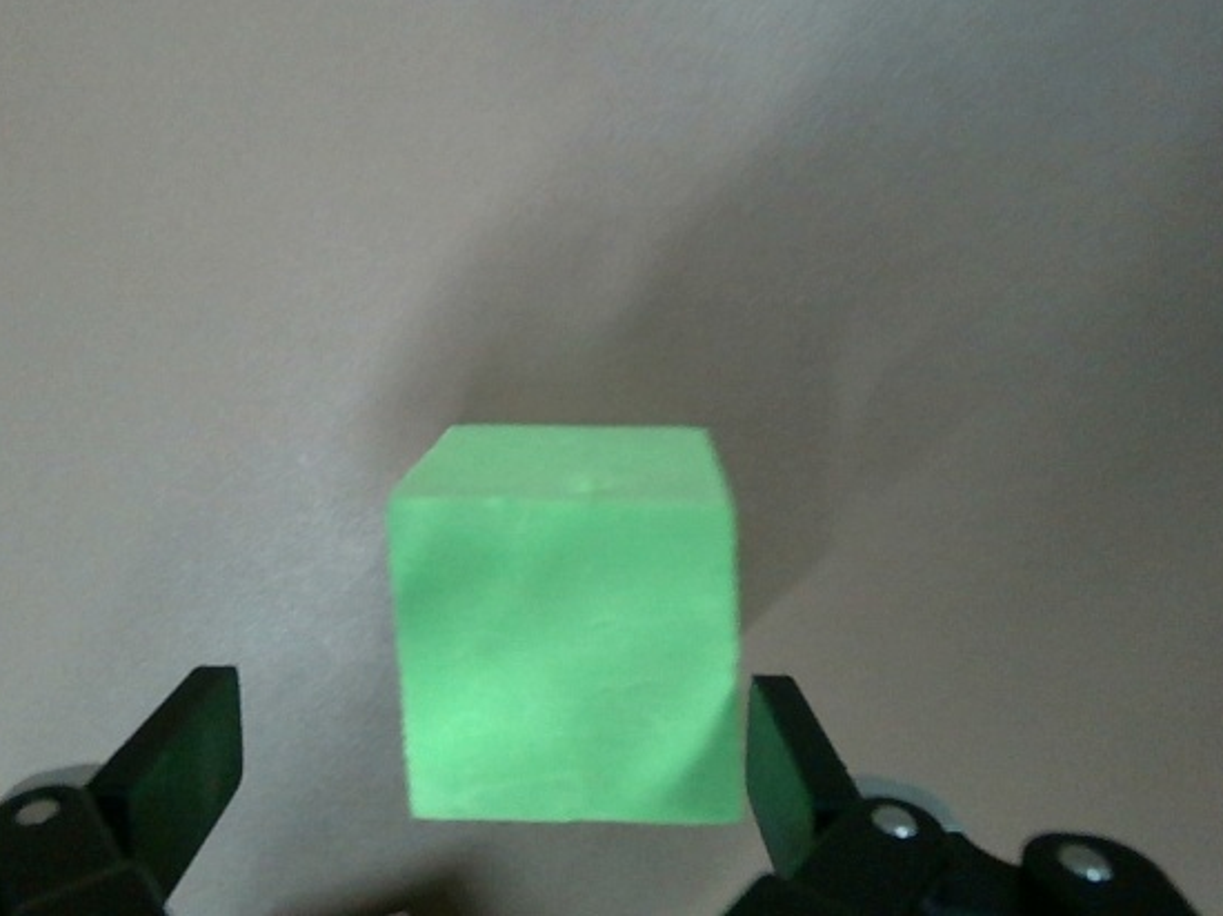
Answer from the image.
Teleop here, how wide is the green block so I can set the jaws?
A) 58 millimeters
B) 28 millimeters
A
